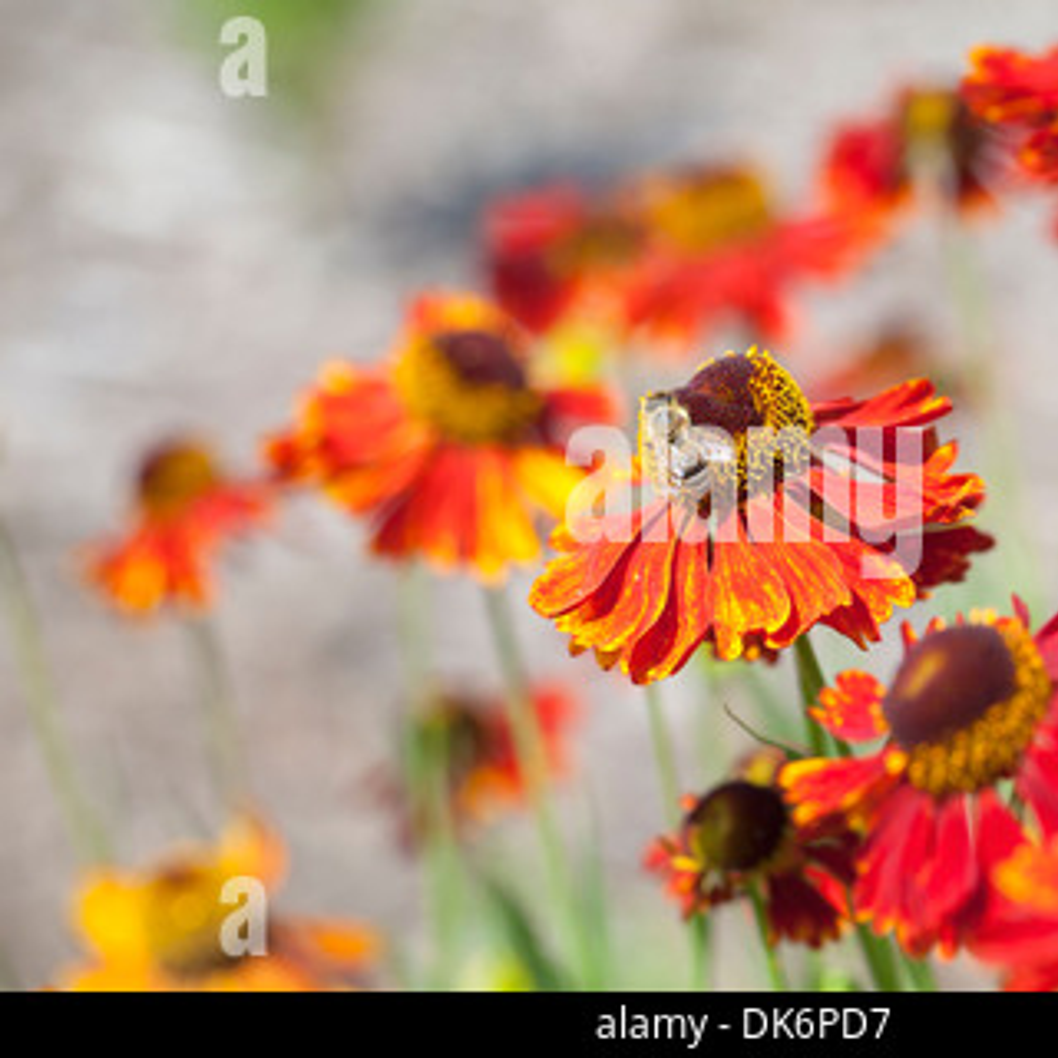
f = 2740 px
Input: Quick check: the flower center disc @ <967, 705> wider than 1 cm? (yes/no)
Output: yes
Input: How far should the jaws open to grab the brown flower center @ <729, 431>? Tell me briefly.
Output: Somewhere near 1.9 cm.
Input: Now find how far the brown flower center @ <729, 431> is from the flower center disc @ <967, 705>. Tell me briefly.
Output: Estimated: 4.0 cm.
